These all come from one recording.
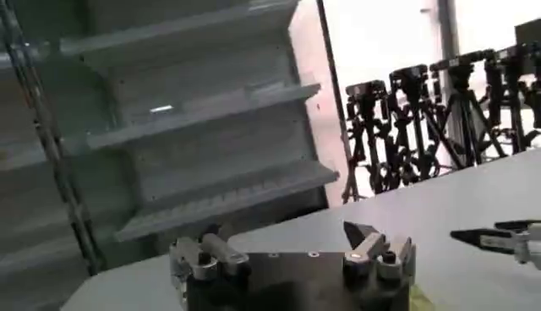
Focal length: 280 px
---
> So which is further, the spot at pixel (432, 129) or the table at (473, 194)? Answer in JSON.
{"answer": "spot at pixel (432, 129)"}
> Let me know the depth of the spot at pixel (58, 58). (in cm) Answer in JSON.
{"answer_cm": 99}
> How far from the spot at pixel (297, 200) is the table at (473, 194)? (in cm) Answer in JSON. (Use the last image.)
{"answer_cm": 96}
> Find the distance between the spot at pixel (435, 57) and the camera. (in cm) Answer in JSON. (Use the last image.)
{"answer_cm": 178}
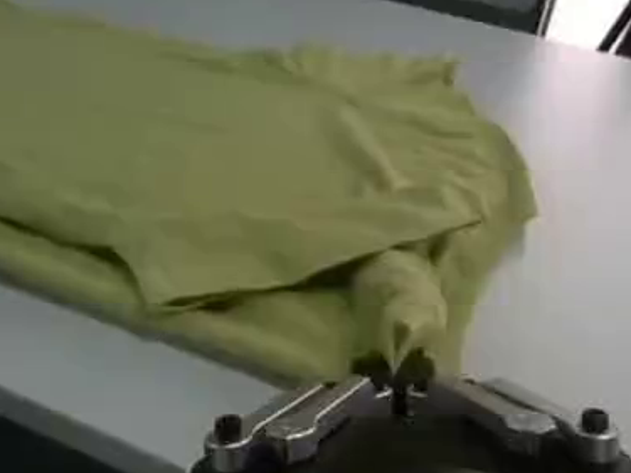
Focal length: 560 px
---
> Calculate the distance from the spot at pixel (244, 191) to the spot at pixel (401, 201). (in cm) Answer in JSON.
{"answer_cm": 9}
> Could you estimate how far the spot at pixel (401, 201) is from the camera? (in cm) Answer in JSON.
{"answer_cm": 32}
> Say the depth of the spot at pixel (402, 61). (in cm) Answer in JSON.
{"answer_cm": 50}
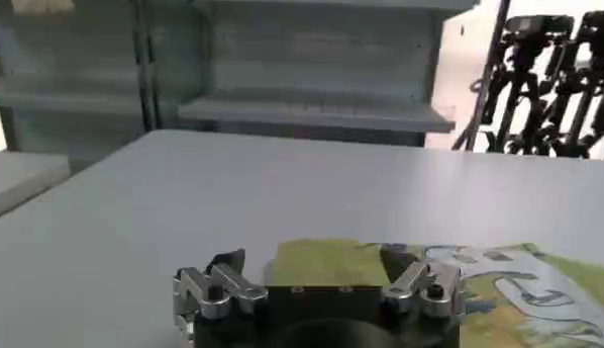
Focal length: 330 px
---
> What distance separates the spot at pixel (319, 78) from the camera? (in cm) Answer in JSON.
{"answer_cm": 136}
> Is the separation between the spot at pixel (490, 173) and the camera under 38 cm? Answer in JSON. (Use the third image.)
{"answer": false}
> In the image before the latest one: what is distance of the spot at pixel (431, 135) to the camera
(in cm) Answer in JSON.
{"answer_cm": 40}
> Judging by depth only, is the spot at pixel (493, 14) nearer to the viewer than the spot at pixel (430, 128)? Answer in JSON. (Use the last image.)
{"answer": false}
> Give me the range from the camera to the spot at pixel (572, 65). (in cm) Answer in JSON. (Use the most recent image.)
{"answer_cm": 110}
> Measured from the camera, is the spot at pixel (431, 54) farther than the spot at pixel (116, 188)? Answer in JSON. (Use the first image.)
{"answer": true}
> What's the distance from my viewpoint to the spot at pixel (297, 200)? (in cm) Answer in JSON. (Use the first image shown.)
{"answer_cm": 145}
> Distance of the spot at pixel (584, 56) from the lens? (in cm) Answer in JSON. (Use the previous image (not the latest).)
{"answer_cm": 57}
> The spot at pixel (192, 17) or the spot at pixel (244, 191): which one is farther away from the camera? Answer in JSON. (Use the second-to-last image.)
{"answer": "spot at pixel (192, 17)"}
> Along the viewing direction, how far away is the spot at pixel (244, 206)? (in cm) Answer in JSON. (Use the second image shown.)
{"answer_cm": 33}
